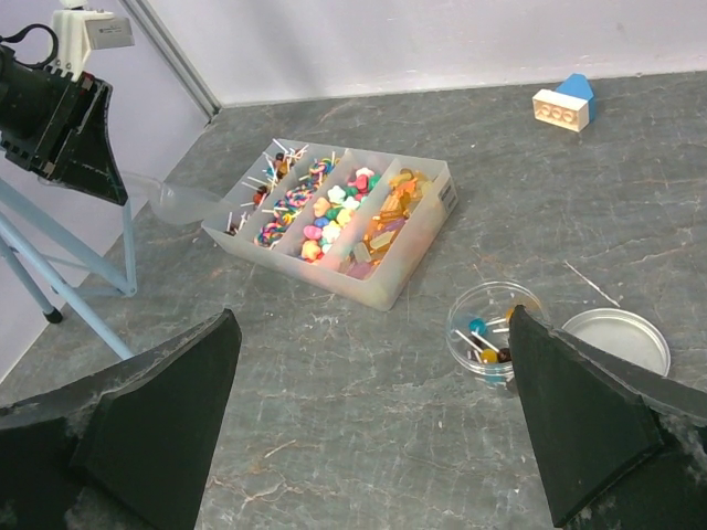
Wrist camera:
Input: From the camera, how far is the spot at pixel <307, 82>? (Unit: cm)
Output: 84.6
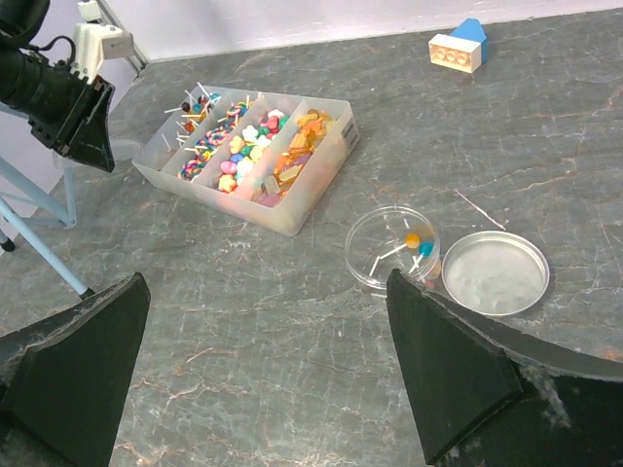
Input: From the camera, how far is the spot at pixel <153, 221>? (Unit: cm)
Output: 59.5
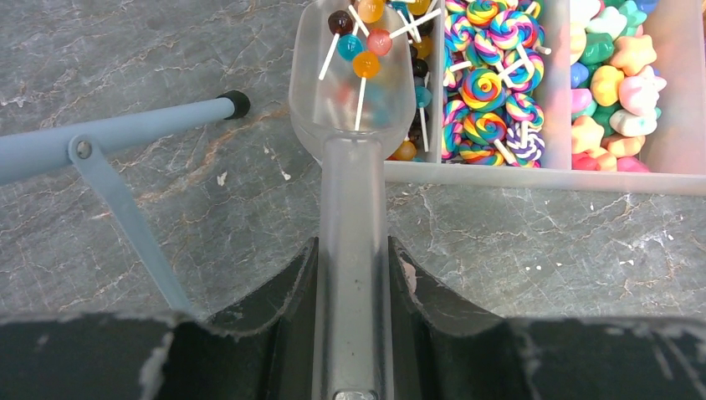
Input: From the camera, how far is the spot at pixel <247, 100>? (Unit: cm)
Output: 26.2
